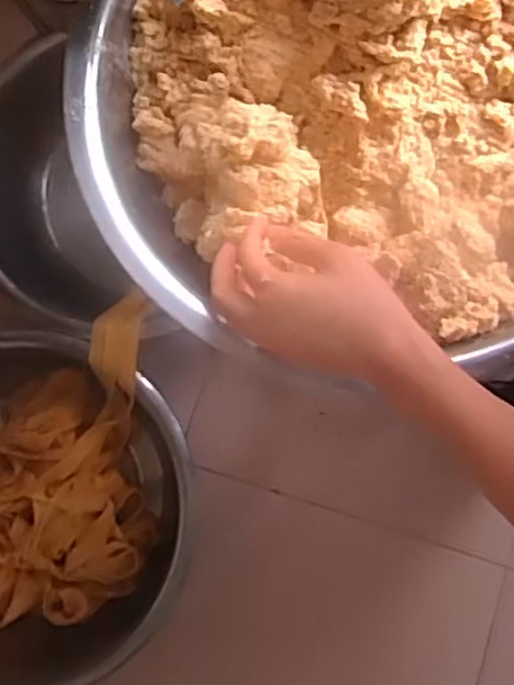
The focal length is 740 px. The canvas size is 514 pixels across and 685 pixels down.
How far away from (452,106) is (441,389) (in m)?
0.228

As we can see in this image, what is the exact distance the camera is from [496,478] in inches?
14.96

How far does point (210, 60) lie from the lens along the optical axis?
21.04 inches

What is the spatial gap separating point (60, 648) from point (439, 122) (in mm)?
1063

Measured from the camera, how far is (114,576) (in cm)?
129.6

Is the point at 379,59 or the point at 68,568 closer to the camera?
the point at 379,59

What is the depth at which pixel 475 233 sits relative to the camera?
0.494 meters

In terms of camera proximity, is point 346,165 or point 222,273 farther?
point 346,165

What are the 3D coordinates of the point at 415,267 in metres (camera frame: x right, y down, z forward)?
(0.110, -0.053, 0.503)

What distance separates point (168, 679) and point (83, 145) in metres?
1.312

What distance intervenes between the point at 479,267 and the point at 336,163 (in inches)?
5.02

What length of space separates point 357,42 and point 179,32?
0.138 meters

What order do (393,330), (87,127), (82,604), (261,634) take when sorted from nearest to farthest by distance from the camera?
(393,330) → (87,127) → (82,604) → (261,634)

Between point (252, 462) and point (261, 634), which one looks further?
point (261, 634)

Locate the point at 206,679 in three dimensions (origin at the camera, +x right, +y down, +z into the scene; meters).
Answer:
(-0.097, 0.681, 1.620)

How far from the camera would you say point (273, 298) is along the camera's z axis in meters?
0.414

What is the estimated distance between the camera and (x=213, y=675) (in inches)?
64.29

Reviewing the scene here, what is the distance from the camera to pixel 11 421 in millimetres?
1320

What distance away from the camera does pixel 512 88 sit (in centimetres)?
50.8

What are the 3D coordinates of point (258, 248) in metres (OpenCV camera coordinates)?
(0.001, -0.059, 0.449)

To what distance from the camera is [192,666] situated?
1.597m

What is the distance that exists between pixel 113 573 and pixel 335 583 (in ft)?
2.208

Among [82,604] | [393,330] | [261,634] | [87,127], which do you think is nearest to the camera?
[393,330]
